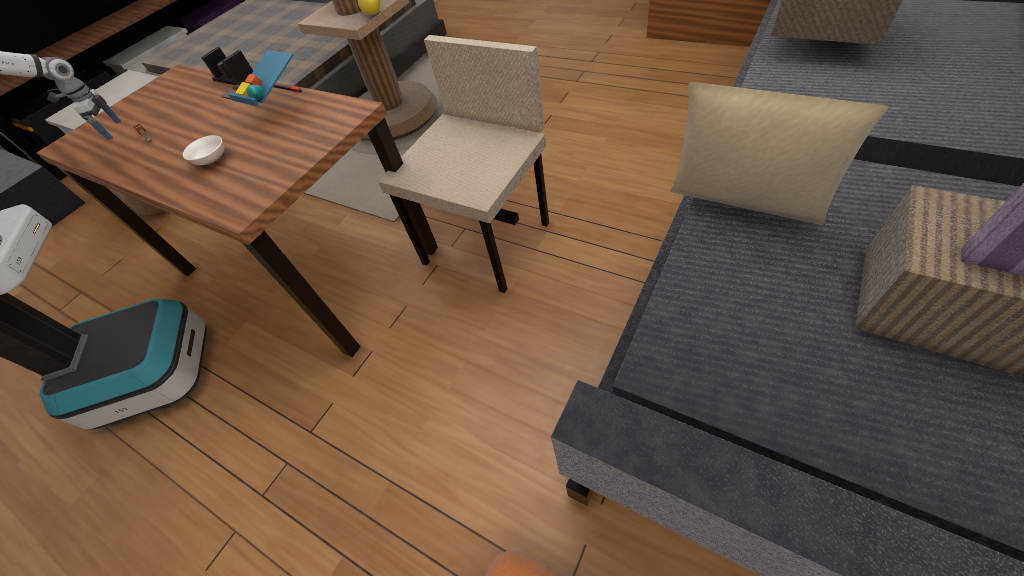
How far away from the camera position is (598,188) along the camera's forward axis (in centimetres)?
236.7

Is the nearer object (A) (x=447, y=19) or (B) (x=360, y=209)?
(B) (x=360, y=209)

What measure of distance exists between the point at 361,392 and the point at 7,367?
1.898 meters

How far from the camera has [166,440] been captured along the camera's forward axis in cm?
185.3

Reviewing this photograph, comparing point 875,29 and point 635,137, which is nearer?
point 875,29

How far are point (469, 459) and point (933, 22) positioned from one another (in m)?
2.454

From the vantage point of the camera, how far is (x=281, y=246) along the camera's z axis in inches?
96.91

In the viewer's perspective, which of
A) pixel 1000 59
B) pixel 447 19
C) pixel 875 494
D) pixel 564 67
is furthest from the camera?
pixel 447 19

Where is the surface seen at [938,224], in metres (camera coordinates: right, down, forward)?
(0.899, -0.134, 0.956)

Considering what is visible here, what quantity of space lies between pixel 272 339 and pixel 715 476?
193.6cm

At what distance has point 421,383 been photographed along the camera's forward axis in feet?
6.025

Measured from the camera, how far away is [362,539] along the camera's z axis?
151.9 cm

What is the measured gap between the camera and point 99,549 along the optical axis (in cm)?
162.8

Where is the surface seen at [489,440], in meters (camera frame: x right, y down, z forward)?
(-0.082, 0.557, 1.656)

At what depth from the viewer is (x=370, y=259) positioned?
2302 millimetres

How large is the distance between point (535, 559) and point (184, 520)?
4.279ft

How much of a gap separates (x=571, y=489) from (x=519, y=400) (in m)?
0.415

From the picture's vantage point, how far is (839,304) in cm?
112.0

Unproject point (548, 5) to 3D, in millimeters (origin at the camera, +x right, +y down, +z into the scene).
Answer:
(304, -2351, 3773)

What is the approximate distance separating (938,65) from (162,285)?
11.682ft

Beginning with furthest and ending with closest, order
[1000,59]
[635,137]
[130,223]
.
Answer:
1. [635,137]
2. [130,223]
3. [1000,59]

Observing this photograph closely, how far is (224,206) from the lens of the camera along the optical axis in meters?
1.419

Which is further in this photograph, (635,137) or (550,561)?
(635,137)
